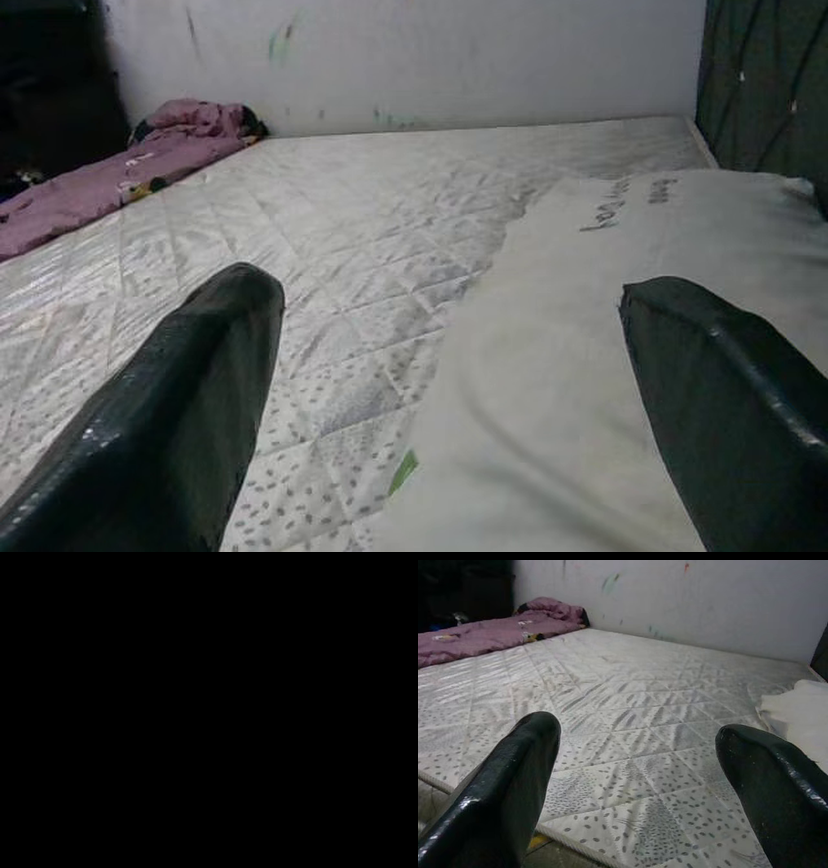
Input: how far is point (659, 829) from point (771, 683) in real life
Options: 878 mm | 1561 mm
Output: 878 mm
Input: Less than 850 mm between the lens and point (722, 803)?
Options: Yes | No
Output: Yes
Input: Say which is nearer to the lens: point (753, 812) or point (566, 784).
Options: point (753, 812) | point (566, 784)
Output: point (753, 812)
Input: I'd like to know the distance between point (640, 797) and point (566, 784).
Options: 178 mm | 124 mm
Output: 124 mm
